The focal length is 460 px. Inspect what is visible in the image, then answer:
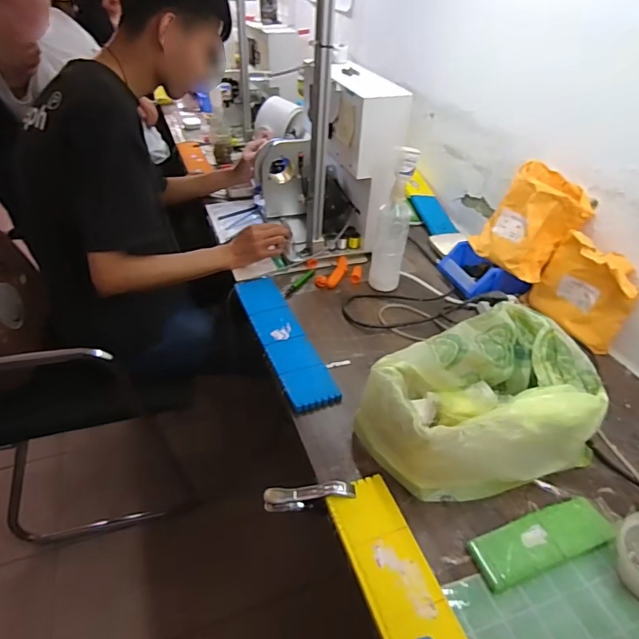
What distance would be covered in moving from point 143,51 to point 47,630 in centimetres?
126.2

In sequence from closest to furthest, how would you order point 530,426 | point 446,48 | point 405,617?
point 405,617
point 530,426
point 446,48

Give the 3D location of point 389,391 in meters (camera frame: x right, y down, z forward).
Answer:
(0.091, 0.093, 0.601)

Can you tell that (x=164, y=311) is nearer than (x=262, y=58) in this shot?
Yes

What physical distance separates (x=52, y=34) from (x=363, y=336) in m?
1.37

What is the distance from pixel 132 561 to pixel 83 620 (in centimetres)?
14.9

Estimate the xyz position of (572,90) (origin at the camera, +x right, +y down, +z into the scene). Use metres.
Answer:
(0.455, -0.412, 0.844)

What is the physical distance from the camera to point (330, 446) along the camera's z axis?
66.2 cm

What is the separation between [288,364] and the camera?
0.76 meters

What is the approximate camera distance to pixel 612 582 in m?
0.53

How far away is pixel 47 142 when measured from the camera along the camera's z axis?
0.85 m

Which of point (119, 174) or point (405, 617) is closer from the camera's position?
point (405, 617)

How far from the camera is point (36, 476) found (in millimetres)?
1204

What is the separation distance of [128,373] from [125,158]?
416mm

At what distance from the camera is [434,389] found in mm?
671

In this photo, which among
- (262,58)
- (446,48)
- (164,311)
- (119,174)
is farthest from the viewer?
(262,58)

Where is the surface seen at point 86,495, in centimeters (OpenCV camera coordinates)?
(-65.1, 49.1, 126.4)

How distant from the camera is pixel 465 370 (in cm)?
67.3

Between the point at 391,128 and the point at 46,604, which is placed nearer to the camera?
the point at 391,128

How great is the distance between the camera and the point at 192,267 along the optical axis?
3.087 ft

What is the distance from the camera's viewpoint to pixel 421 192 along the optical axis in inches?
49.67

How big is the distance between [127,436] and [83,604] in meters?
0.43

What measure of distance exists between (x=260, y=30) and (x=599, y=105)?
111.4cm
